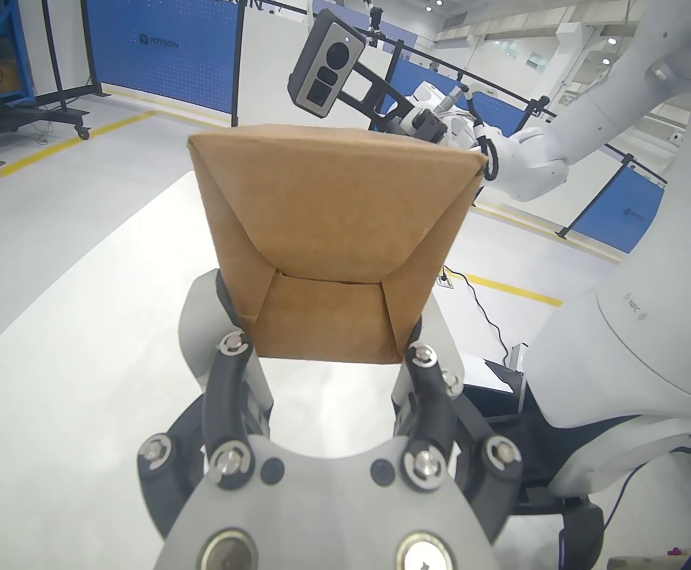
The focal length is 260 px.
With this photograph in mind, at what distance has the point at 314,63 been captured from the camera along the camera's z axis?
0.627ft

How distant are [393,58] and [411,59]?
0.679 ft

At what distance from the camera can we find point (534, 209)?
10.605 ft

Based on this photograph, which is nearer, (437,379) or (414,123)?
(437,379)

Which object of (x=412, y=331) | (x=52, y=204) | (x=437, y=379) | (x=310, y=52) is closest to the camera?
(x=437, y=379)

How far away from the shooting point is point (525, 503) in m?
0.605

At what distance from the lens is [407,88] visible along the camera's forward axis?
2.433m

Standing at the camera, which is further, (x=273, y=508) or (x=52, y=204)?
(x=52, y=204)

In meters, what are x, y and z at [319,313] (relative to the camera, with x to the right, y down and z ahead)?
(-0.004, 0.009, 0.102)

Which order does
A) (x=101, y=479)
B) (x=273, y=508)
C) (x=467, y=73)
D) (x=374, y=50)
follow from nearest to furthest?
(x=273, y=508) → (x=101, y=479) → (x=374, y=50) → (x=467, y=73)

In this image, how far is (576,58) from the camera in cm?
309.2

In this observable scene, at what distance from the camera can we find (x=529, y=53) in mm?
3414

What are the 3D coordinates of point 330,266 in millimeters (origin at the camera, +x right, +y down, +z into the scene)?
(0, -8, 88)

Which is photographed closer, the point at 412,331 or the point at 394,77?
the point at 412,331

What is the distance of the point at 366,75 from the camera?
22.2 centimetres

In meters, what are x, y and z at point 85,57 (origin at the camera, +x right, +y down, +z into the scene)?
(-2.517, -2.384, 2.301)

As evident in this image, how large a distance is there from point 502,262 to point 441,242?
2.662 m

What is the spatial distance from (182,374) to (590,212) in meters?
4.652

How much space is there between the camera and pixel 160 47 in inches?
90.73

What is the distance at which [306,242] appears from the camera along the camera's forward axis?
0.270ft

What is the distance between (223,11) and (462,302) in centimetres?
318.0

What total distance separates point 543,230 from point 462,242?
6.282ft

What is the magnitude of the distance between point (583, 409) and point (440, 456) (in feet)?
1.551
